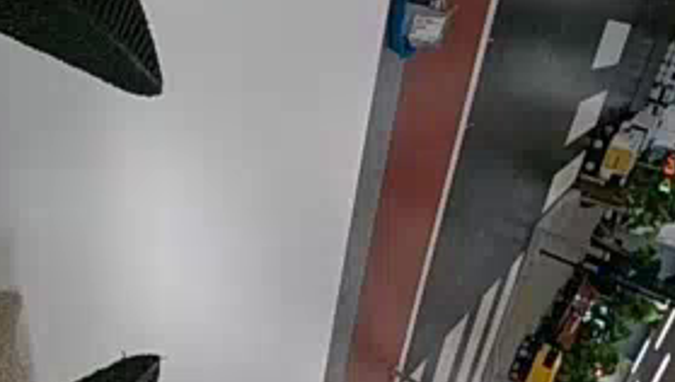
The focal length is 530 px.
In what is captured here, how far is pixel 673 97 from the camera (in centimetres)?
1001.1

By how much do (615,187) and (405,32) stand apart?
24.964 feet

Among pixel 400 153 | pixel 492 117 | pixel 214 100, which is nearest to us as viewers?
pixel 214 100

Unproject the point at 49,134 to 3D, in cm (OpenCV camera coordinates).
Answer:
(-15.8, -3.1, 29.9)

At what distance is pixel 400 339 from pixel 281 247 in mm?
3219

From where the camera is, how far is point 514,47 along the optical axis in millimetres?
3551

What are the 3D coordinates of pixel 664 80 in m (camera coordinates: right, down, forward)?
(6.485, -2.189, 10.124)

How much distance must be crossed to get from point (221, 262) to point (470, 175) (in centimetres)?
342.6

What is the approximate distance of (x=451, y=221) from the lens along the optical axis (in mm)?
3672

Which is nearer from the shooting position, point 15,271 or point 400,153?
point 15,271

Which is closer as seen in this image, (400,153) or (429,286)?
(400,153)

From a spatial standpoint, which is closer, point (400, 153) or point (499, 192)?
point (400, 153)

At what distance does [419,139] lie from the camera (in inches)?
121.56

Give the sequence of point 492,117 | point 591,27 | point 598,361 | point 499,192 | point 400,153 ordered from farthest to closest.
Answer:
1. point 598,361
2. point 591,27
3. point 499,192
4. point 492,117
5. point 400,153

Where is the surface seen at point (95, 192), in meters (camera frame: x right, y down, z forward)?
(-0.149, 0.001, 0.334)

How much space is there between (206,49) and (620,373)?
11218 millimetres

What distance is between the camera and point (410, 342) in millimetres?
3735

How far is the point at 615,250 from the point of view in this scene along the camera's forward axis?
30.436 ft

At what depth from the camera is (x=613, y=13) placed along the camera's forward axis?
19.272 ft

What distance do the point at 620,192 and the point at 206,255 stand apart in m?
9.253

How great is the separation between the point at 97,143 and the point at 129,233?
70 millimetres

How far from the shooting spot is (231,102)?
40.1cm

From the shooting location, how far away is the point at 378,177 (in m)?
3.116
